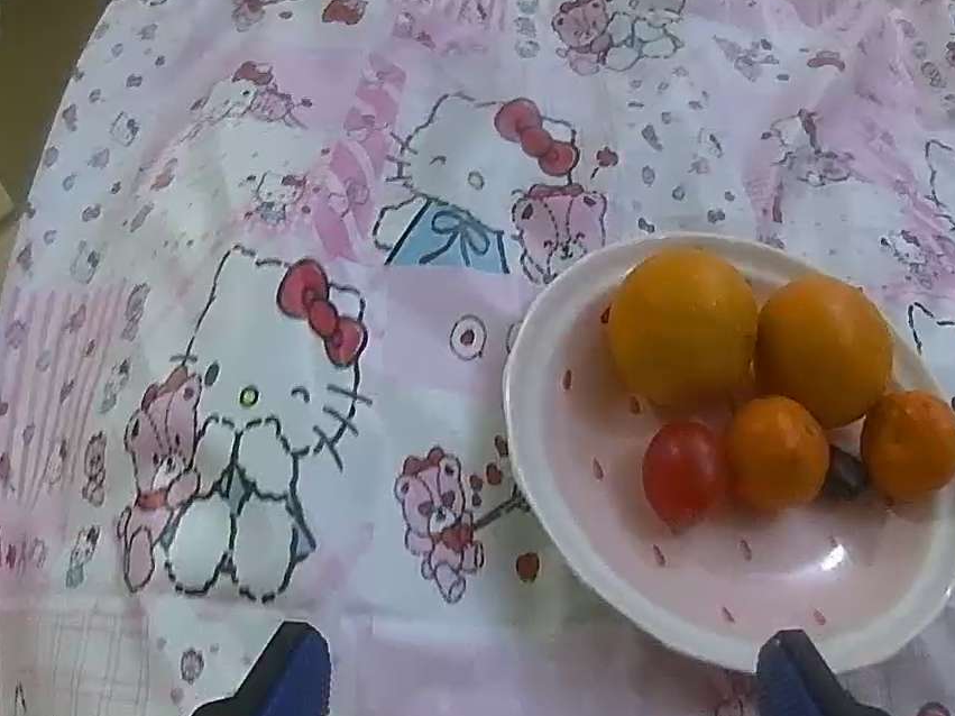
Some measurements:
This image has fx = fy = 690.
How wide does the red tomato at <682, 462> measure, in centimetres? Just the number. 3.0
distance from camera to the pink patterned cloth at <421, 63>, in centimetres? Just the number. 35.2
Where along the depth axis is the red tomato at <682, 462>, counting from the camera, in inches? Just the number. 9.4
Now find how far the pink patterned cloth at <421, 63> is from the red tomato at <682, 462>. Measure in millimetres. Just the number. 283
